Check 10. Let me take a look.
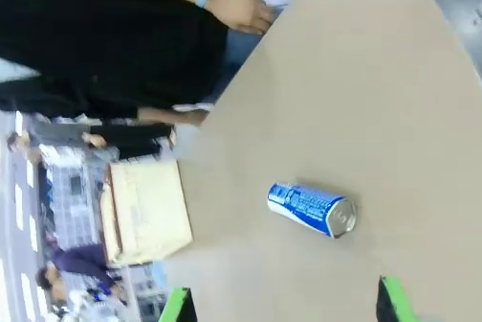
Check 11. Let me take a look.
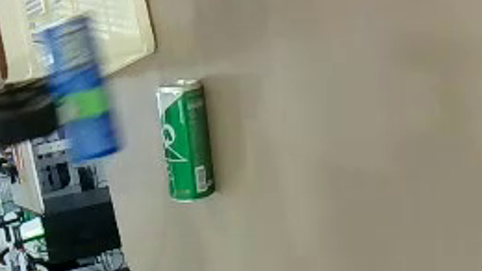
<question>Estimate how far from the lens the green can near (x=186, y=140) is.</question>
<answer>72.3 centimetres</answer>
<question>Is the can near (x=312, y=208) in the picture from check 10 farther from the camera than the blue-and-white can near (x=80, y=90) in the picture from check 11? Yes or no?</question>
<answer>No</answer>
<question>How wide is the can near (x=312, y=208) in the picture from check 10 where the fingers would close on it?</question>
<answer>4.7 centimetres</answer>
